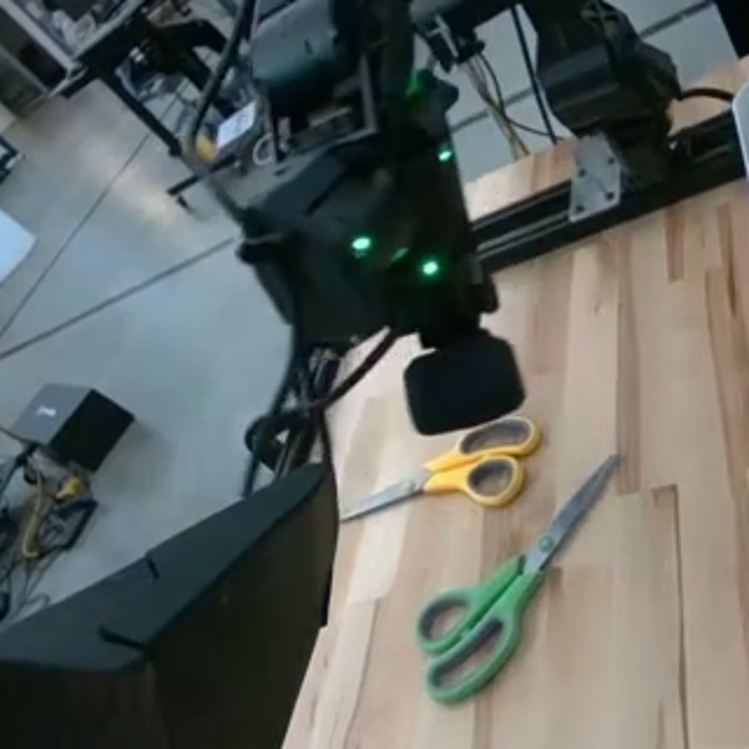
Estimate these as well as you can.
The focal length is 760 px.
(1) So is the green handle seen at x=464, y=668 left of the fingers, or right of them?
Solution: left
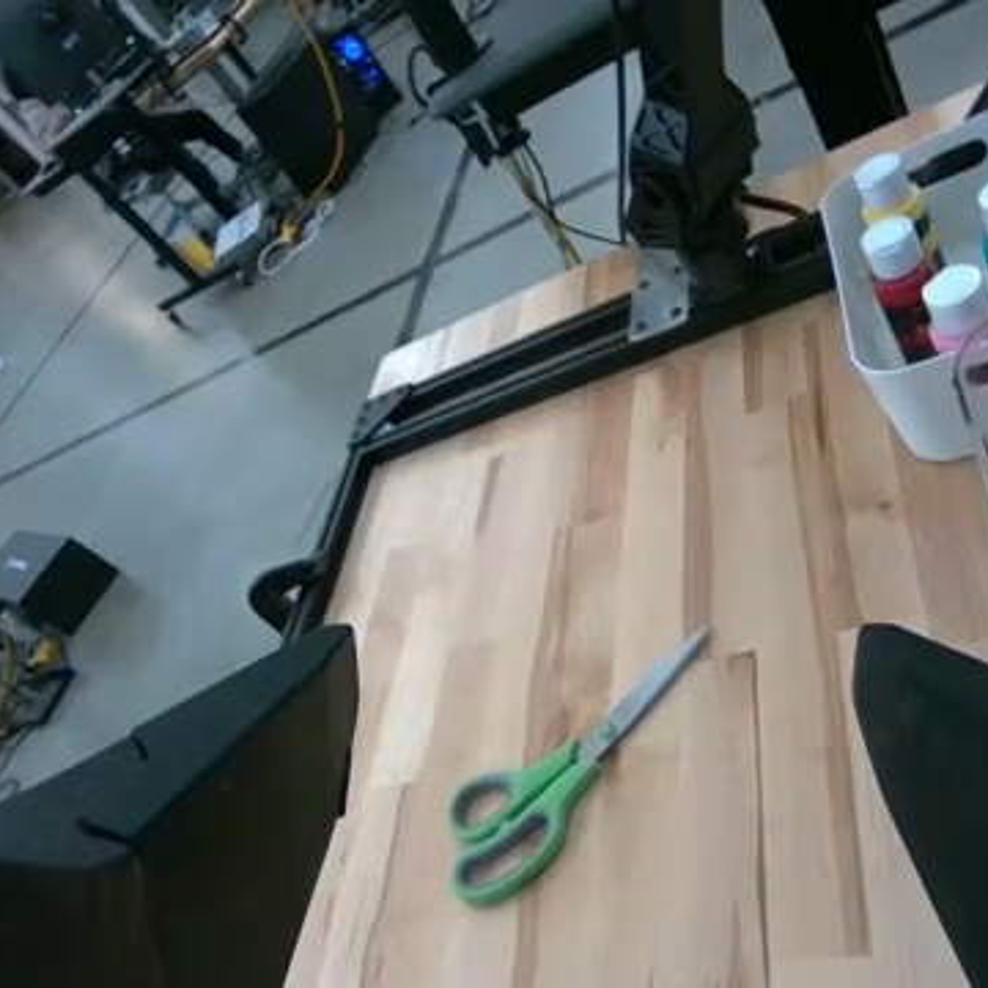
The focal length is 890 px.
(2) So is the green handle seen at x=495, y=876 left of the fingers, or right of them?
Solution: left
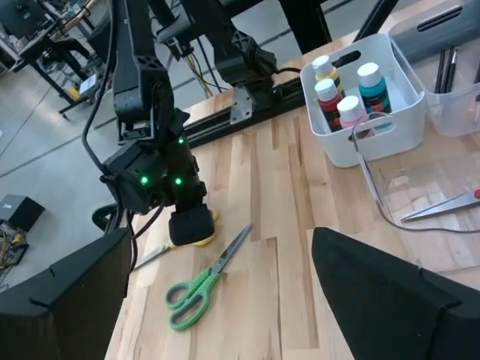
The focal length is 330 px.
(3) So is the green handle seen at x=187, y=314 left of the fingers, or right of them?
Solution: left
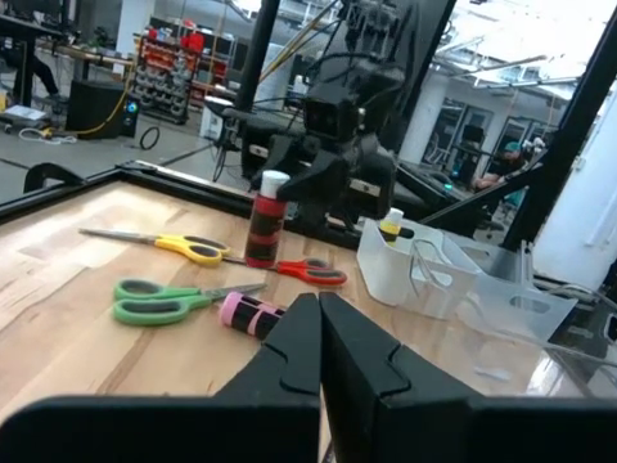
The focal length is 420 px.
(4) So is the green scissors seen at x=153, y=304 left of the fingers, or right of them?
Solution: left
